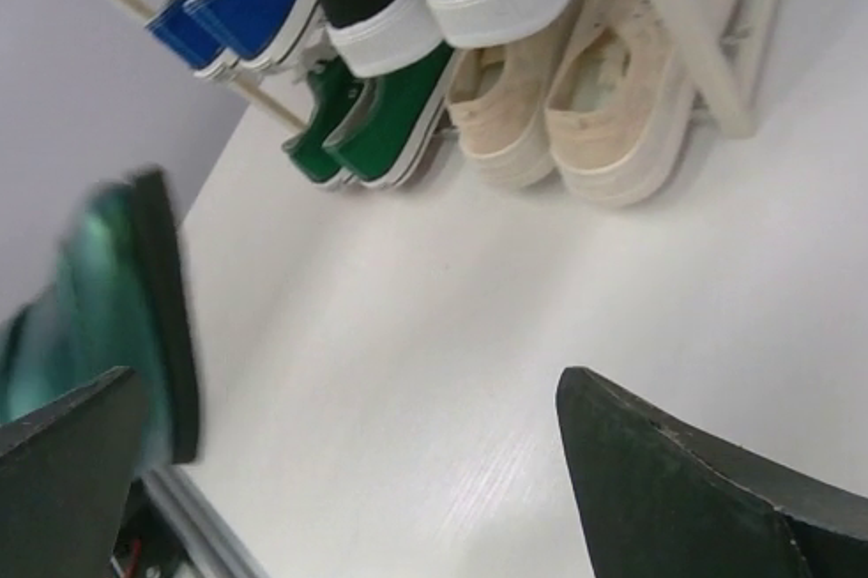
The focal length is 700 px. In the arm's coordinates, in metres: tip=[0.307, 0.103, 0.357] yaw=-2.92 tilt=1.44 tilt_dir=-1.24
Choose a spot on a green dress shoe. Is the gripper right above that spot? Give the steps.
Green dress shoe: at (110, 311)
Spot straight below the gripper: (733, 569)
Gap right in the picture: about -0.077 m
Gap up in the picture: about 0.036 m
Picture right, in the arm's axes = (cos(yaw), sin(yaw)) = (cos(-2.92), sin(-2.92)) = (-0.976, -0.220)
Picture up, in the arm's axes = (-sin(yaw), cos(yaw)) = (0.220, -0.976)
Move = gap right * picture right + gap up * picture up = -0.077 * (-0.976, -0.220) + 0.036 * (0.220, -0.976) = (0.083, -0.018) m
New position = tip + move = (0.307, 0.103) + (0.083, -0.018) = (0.390, 0.085) m
Distance to move = sqrt(0.083^2 + (-0.018)^2) = 0.085 m
Lined up (within 0.02 m)? 0.085 >= 0.02, so no
